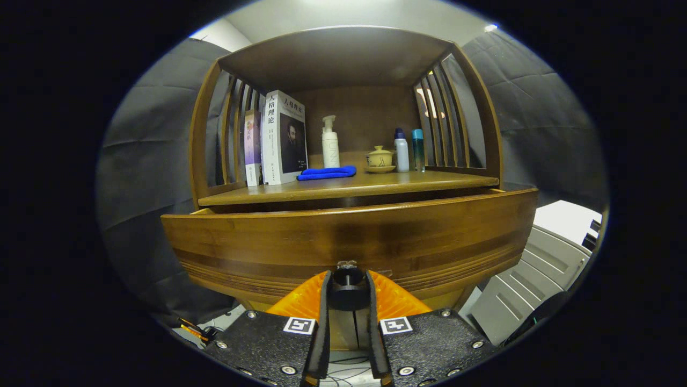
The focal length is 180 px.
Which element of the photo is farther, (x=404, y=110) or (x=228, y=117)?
(x=404, y=110)

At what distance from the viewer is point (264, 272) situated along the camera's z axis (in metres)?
0.153

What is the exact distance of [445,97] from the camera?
0.999ft

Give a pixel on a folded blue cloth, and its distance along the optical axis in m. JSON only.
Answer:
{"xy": [327, 173], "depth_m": 0.408}

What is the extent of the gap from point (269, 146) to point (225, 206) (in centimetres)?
17.9

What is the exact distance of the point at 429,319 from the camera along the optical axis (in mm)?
58

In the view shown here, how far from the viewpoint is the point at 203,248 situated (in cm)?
15.2

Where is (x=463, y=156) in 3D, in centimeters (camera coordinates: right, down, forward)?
(24.7, -10.7, 30.4)

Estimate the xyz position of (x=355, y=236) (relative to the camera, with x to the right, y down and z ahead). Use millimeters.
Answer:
(6, 34, 140)

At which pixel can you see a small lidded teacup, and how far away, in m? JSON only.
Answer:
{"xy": [379, 158], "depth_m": 0.421}

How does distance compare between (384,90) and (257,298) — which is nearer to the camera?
(257,298)

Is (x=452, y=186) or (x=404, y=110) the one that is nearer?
(x=452, y=186)

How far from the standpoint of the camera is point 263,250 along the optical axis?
0.481ft

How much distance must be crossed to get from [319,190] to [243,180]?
0.273 metres

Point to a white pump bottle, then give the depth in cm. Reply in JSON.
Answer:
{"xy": [330, 142], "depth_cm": 43.1}

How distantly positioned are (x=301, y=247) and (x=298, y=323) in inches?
3.45

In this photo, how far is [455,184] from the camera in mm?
215

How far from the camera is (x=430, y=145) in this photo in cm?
47.2

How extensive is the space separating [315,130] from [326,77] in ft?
0.679

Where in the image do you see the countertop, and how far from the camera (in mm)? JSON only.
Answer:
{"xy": [343, 191], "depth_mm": 220}

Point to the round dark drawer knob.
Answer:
(348, 288)

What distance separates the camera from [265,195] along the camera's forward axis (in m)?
0.226
